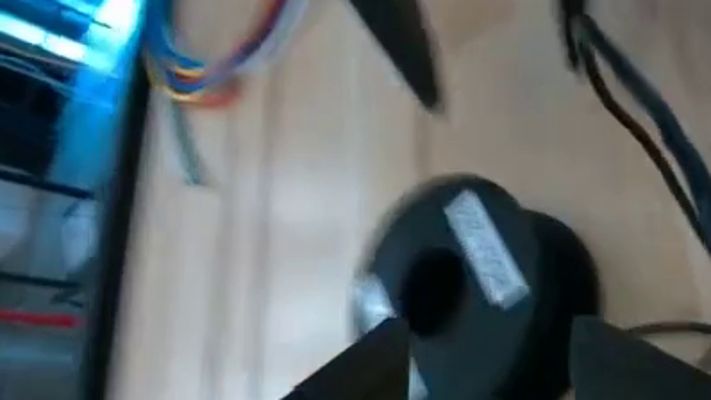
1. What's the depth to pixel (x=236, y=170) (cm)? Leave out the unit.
36.3
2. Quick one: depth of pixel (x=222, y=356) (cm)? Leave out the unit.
31.6
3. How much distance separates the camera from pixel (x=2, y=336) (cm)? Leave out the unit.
325.8
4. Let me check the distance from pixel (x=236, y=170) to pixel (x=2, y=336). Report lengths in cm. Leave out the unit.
347.2
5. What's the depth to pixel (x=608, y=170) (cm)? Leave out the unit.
16.5
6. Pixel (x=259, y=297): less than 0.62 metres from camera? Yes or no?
Yes.
